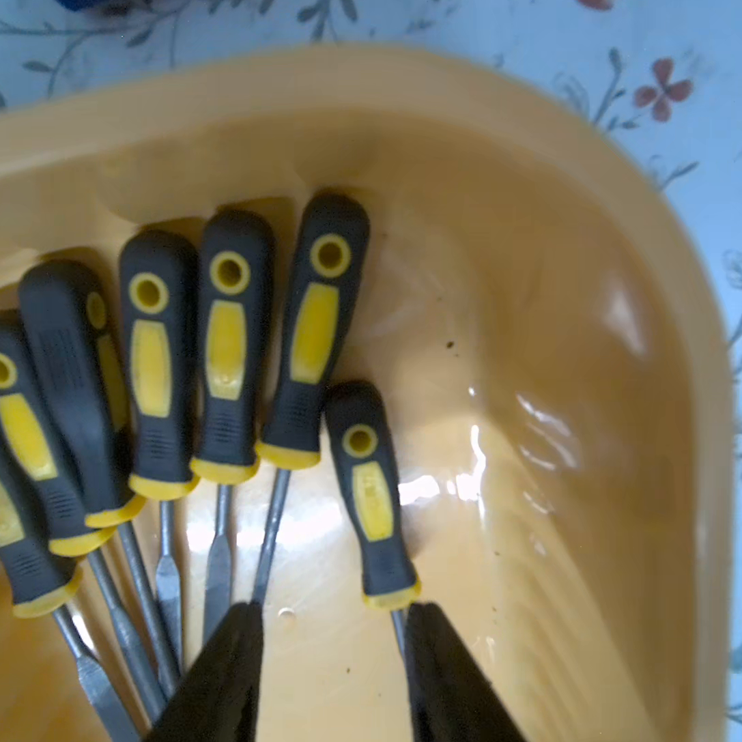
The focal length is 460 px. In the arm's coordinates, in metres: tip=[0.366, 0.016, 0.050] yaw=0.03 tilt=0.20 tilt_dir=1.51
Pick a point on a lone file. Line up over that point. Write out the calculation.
Lone file: pixel (371, 488)
Going straight down, the gripper lands at: (340, 508)
Gap right in the image ≈ 0.008 m
Gap up in the image ≈ 0.017 m
Image right, in the arm's axes = (cos(yaw), sin(yaw)) = (cos(0.03), sin(0.03)) = (1.000, 0.030)
Image up, in the arm's axes = (-sin(yaw), cos(yaw)) = (-0.030, 1.000)
Move = gap right × image right + gap up × image up = 0.008 × (1.000, 0.030) + 0.017 × (-0.030, 1.000) = (0.007, 0.017) m
New position = tip + move = (0.366, 0.016) + (0.007, 0.017) = (0.373, 0.033) m
Distance to move = √(0.007² + 0.017²) = 0.018 m
Lined up before the move (within 0.02 m)? 0.018 < 0.02, so yes
